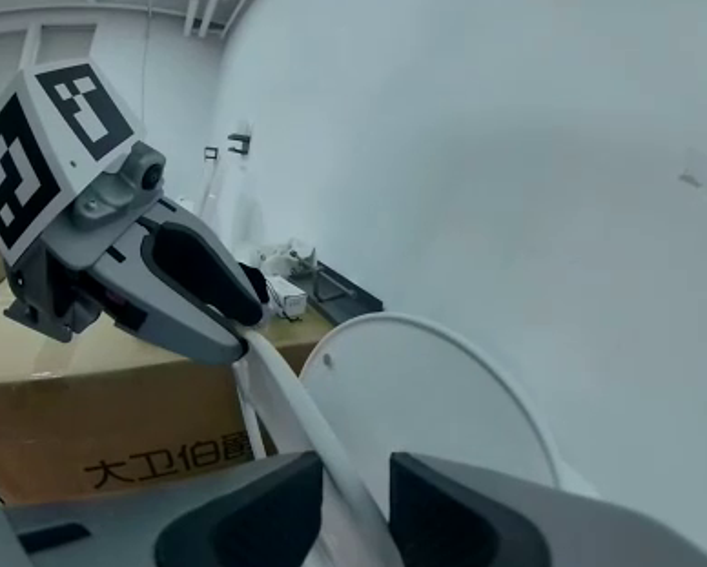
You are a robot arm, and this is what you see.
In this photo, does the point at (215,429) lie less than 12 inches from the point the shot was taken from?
Nope
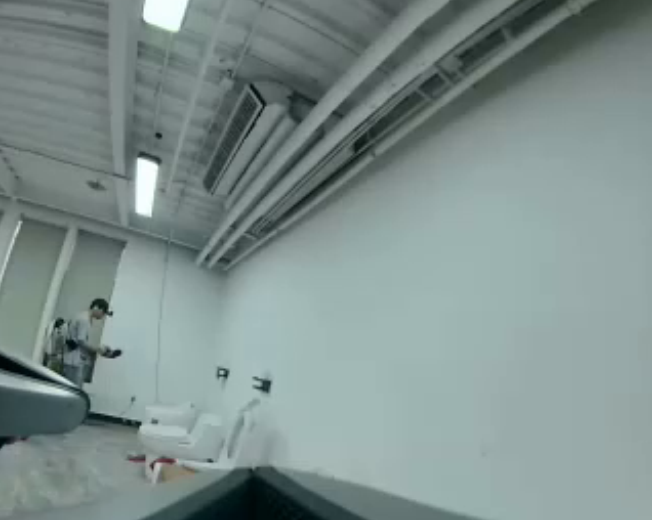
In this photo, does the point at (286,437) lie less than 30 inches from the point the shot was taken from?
Nope
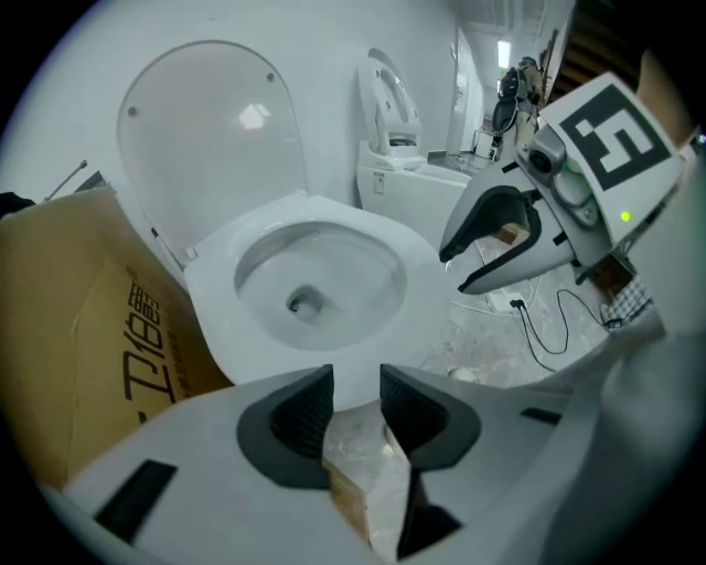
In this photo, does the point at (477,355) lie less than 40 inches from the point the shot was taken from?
Yep
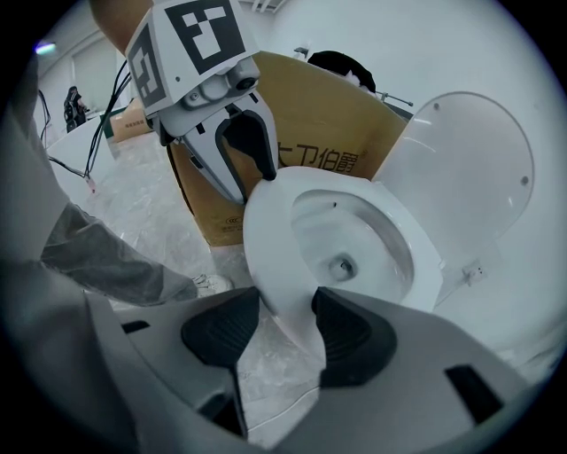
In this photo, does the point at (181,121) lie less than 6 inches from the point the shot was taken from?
Yep
